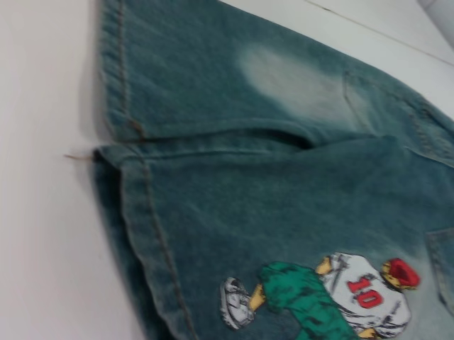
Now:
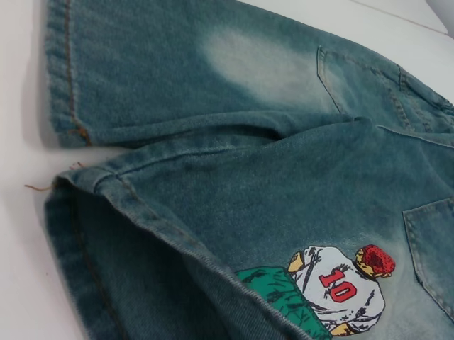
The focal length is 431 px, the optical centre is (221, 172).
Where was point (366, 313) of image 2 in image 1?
[392, 321]
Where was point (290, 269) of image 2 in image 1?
[319, 271]
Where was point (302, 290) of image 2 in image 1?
[331, 293]
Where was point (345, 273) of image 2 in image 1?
[372, 282]
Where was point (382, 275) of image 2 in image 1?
[408, 287]
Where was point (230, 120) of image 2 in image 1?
[267, 125]
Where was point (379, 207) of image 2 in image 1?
[403, 224]
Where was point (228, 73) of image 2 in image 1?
[262, 87]
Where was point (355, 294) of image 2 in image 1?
[381, 302]
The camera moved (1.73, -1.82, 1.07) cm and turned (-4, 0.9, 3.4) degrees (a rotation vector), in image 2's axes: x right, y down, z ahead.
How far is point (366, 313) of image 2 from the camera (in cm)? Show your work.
Same point in image 1: (392, 321)
Lens distortion: small
Corrected for the turn = (392, 321) rotated by (4, -0.9, -3.4) degrees = (388, 277)
Disparity in y = 277 − 313 = -36 px
Pixels from centre = 277 − 172 = 105 px
Depth = (focal length × move down − pixels from centre × move ahead) ÷ disparity = (431 × (-1.82) − 105 × 1.07) ÷ (-36) = (-784.42 − 112.35) ÷ (-36) = -896.77 ÷ (-36) = 24.9 cm
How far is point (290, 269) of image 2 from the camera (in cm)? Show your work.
Same point in image 1: (319, 271)
Lens distortion: small
Corrected for the turn = (319, 271) rotated by (4, -0.9, -3.4) degrees = (315, 234)
Disparity in y = 234 − 269 = -35 px
Pixels from centre = 234 − 172 = 62 px
Depth = (focal length × move down − pixels from centre × move ahead) ÷ disparity = (431 × (-1.82) − 62 × 1.07) ÷ (-35) = (-784.42 − 66.34) ÷ (-35) = -850.76 ÷ (-35) = 24.3 cm
